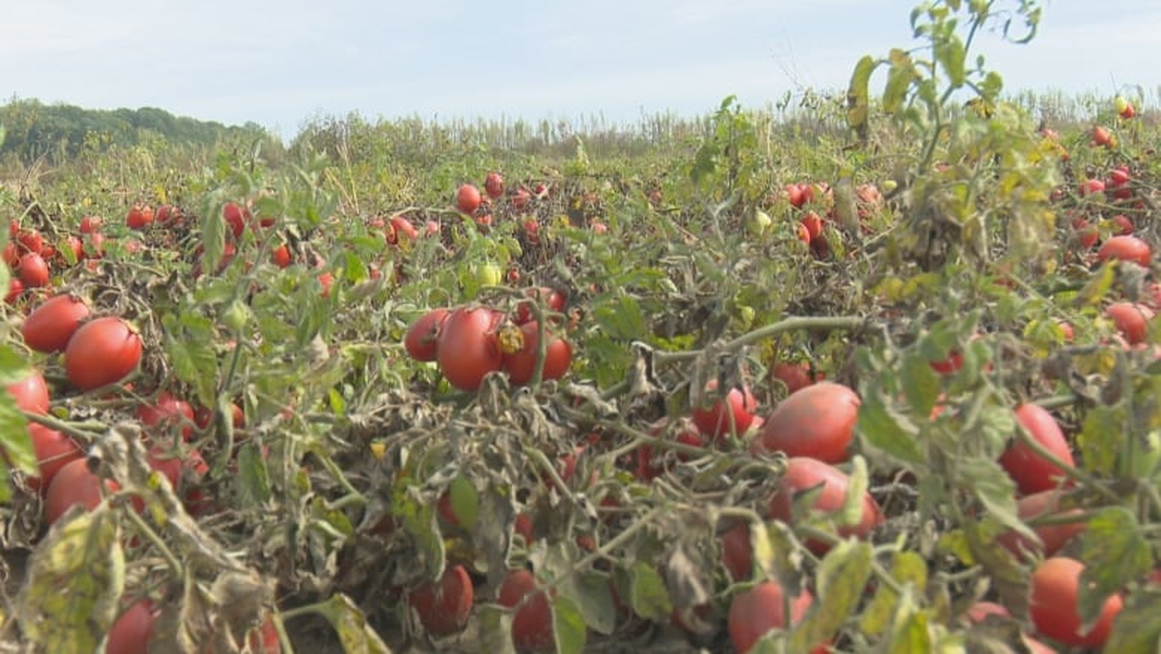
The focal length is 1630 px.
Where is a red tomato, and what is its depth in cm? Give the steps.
Location: (825, 498)
Edges: (782, 478), (877, 525)
Size in the image = √((877 - 782)² + (525 - 478)²) = 106 px
Physical size ≈ 6.7 cm
Distance from the camera = focal length · physical size / size in the image = 1630 · 6.7 / 106 = 103.0 cm
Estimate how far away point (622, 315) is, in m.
1.366
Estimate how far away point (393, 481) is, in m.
1.177
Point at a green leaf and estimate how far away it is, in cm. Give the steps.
Location: (1111, 557)
Edges: (1085, 627), (1127, 508)
Size in the image = √((1127 - 1085)² + (627 - 508)²) = 126 px
Physical size ≈ 7.0 cm
Distance from the camera = focal length · physical size / size in the image = 1630 · 7.0 / 126 = 90.6 cm
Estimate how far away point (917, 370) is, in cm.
93.5
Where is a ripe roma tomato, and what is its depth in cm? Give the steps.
Location: (811, 423)
Edges: (750, 444), (858, 407)
Size in the image = √((858 - 750)² + (444 - 407)²) = 114 px
Physical size ≈ 7.7 cm
Distance from the camera = focal length · physical size / size in the image = 1630 · 7.7 / 114 = 110.1 cm
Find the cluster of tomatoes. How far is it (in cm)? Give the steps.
Location: (493, 341)
Edges: (404, 346), (563, 337)
Size in the image = √((563 - 404)² + (346 - 337)²) = 159 px
Physical size ≈ 12.9 cm
Distance from the camera = focal length · physical size / size in the image = 1630 · 12.9 / 159 = 132.2 cm
